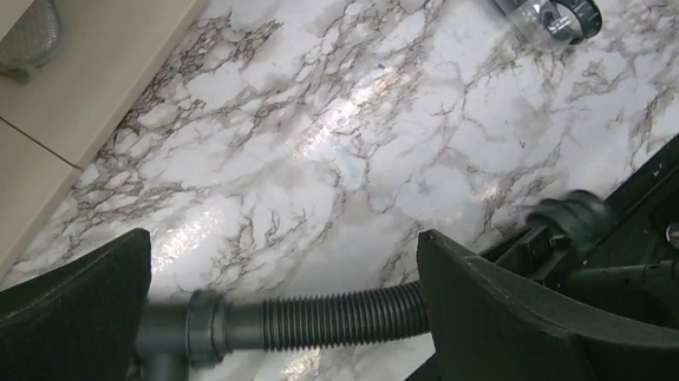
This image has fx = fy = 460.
Quick one: fingertip distance to the ribbed hose @ (307, 320)? No need to be exact. Tell me briefly.
Around 229 mm to the ribbed hose @ (307, 320).
